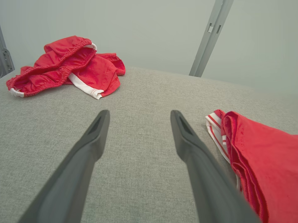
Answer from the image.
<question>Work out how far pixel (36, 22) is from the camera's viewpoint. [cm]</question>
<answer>About 56.6 cm</answer>
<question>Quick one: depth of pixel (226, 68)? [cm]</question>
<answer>About 64.5 cm</answer>
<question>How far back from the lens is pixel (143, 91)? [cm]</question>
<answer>About 32.7 cm</answer>
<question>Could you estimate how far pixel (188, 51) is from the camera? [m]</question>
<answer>About 0.613 m</answer>
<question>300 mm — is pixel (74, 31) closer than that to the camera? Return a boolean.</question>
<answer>False</answer>
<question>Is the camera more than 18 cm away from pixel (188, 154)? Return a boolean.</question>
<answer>False</answer>
